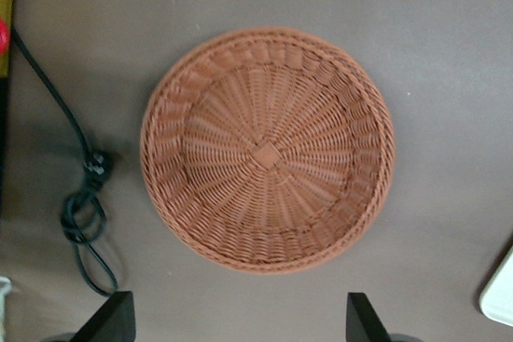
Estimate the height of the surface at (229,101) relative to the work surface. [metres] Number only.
0.015
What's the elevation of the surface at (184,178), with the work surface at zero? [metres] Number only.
0.018
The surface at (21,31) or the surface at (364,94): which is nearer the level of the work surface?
surface at (21,31)
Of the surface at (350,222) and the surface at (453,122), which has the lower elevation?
surface at (453,122)
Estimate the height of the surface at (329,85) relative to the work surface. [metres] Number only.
0.023
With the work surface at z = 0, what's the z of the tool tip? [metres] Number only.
0.323
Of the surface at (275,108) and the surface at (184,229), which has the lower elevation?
surface at (275,108)
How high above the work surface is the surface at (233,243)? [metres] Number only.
0.034
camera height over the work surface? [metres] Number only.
0.462
